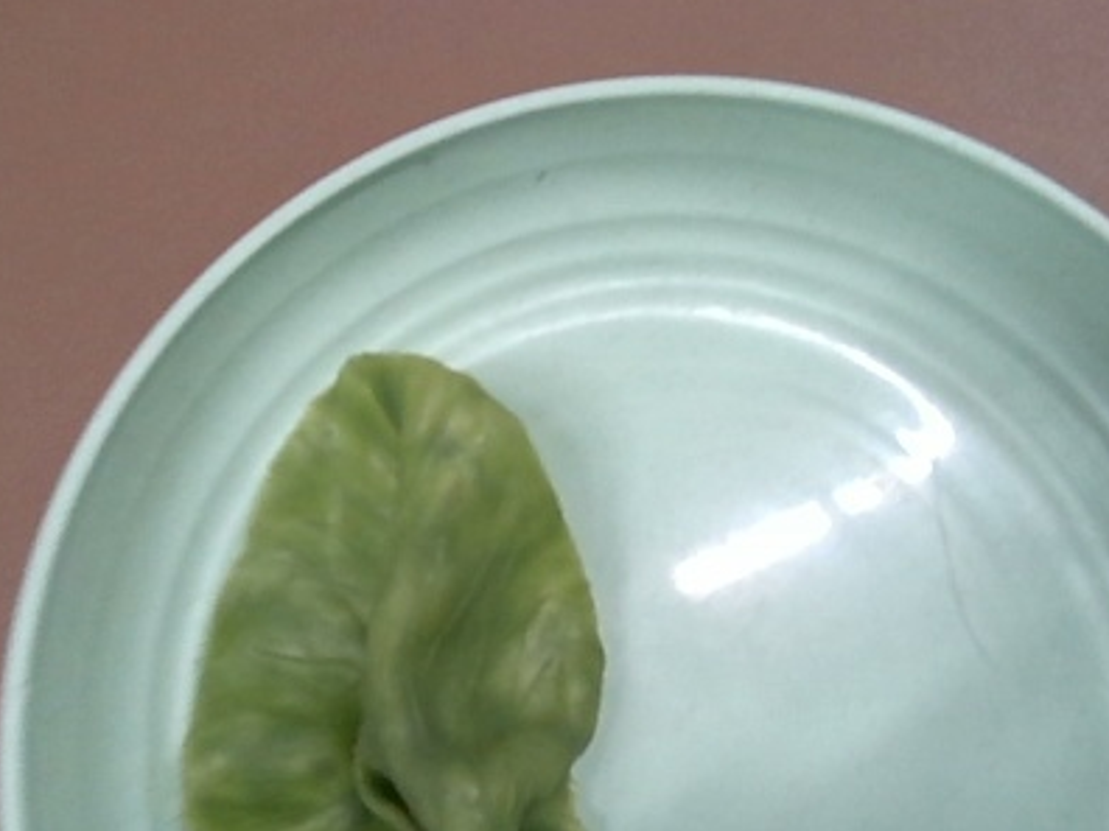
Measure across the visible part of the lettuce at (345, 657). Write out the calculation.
Physical size ≈ 6.2 cm
Endpoints: (200, 657), (603, 657)
Apparent size = 603 − 200 = 403 px
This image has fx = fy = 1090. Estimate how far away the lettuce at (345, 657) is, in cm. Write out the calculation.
Depth = focal length × physical size / apparent size = 1090 × 6.2 / 403 = 16.8 cm
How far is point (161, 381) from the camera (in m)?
0.173
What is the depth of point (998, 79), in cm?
20.8
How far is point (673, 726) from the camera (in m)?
0.178
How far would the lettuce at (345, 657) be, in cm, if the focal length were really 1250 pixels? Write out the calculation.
Depth = focal length × physical size / apparent size = 1250 × 6.2 / 403 = 19.2 cm
